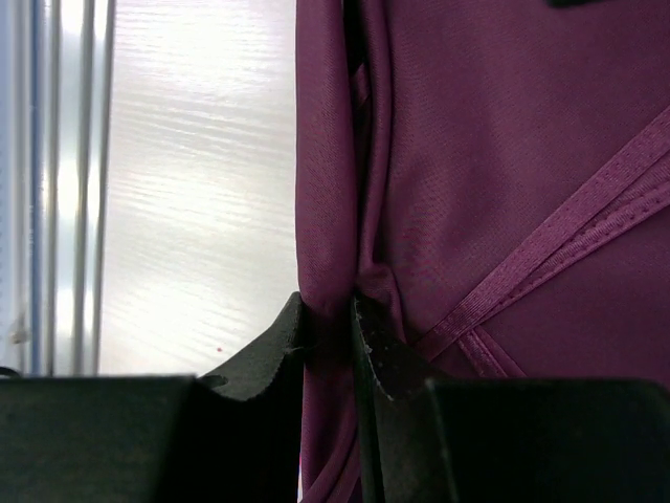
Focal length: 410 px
(1) closest to cam between the hem near (565, 224) and point (142, 78)?
A) the hem near (565, 224)
B) point (142, 78)
Solution: A) the hem near (565, 224)
(2) closest to cam between point (253, 311) and point (532, 38)?
A) point (253, 311)
B) point (532, 38)
Solution: B) point (532, 38)
(3) closest to cam between point (622, 88) and point (401, 483)?
A) point (622, 88)
B) point (401, 483)
Solution: B) point (401, 483)
(4) How far is point (286, 359) from me, looking through this camera?
A) 2 in
B) 1 in
C) 8 in
D) 4 in
Solution: D) 4 in
(5) How far away does point (642, 344) sit from the point where this was shot?
A) 2 in
B) 4 in
Solution: B) 4 in
